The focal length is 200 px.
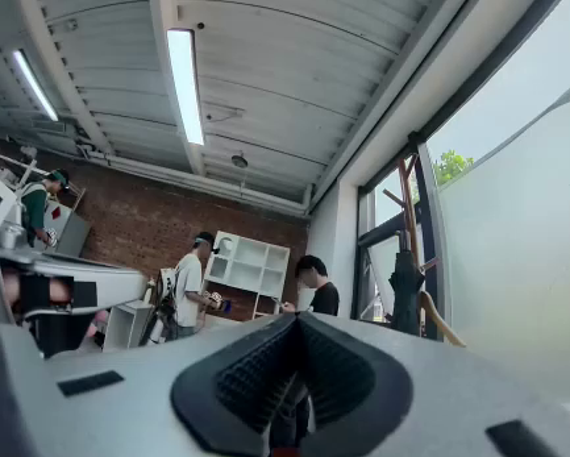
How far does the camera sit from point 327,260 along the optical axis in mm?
2038

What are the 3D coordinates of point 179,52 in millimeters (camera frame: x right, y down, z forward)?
(-759, -1213, 1001)

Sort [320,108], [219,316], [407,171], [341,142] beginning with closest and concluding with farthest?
[407,171] → [320,108] → [341,142] → [219,316]

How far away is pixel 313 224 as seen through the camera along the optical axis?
290.3 cm

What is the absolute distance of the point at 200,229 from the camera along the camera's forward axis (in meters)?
2.82

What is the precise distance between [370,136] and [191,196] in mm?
2643

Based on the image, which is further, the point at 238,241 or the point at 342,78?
the point at 238,241

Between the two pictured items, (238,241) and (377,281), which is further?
(238,241)

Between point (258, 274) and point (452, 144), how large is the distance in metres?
2.42

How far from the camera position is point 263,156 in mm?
2479

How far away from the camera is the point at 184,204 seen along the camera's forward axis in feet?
9.47

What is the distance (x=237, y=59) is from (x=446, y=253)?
2140 millimetres

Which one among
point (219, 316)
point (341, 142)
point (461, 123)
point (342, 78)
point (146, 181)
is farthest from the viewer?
point (146, 181)

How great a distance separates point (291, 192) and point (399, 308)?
2.90m

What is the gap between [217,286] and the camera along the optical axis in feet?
8.45

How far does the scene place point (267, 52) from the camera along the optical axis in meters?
1.25

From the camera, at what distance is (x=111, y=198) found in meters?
2.70

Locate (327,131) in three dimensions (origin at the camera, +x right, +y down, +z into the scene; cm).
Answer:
(43.9, -102.5, 191.3)

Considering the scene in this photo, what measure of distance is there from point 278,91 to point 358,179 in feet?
4.11

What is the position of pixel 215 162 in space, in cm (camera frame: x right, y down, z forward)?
(-105.5, -97.7, 280.6)

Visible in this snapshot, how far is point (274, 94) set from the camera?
5.317 feet

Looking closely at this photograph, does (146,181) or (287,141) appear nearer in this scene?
(287,141)

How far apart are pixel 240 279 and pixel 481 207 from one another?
8.083 feet
